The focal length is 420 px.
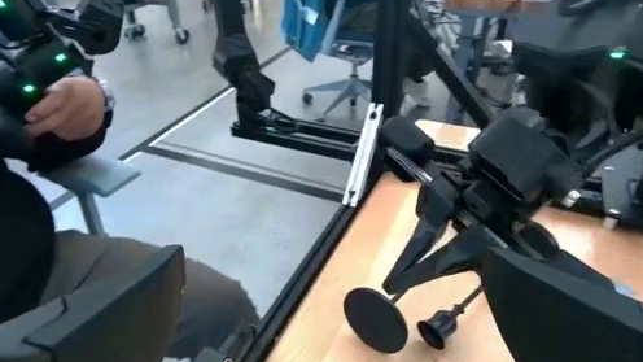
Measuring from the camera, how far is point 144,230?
5.758 ft

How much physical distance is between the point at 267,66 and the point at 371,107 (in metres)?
2.845

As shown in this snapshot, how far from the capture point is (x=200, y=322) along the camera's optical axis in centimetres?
63.9

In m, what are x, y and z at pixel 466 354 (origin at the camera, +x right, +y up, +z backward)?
(0.136, -0.164, -0.398)

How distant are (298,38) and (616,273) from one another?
2.243m

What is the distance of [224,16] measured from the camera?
2.040 ft

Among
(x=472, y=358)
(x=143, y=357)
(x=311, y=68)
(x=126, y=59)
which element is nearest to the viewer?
(x=143, y=357)

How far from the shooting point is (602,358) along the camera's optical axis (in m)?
0.072

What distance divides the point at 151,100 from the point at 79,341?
3088mm

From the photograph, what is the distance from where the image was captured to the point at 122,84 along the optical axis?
3121 millimetres

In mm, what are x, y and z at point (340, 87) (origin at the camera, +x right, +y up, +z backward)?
(119, 613, -2799)

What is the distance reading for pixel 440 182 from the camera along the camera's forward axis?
1.000 feet

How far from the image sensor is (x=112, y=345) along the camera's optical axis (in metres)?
0.071

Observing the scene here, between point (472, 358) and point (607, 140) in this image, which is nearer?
point (607, 140)

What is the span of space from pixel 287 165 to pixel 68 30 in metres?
1.747

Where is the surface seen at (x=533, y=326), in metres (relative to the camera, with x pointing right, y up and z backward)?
(0.044, -0.030, -0.089)

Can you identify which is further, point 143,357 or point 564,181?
point 564,181

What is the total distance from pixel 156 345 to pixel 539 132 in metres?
0.239

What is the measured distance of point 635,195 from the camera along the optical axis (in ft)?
1.812

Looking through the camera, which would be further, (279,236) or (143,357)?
(279,236)

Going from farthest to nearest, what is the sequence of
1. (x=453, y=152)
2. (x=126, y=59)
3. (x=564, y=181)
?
(x=126, y=59)
(x=453, y=152)
(x=564, y=181)

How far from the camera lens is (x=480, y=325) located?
0.425 metres

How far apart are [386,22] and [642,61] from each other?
13.16 inches
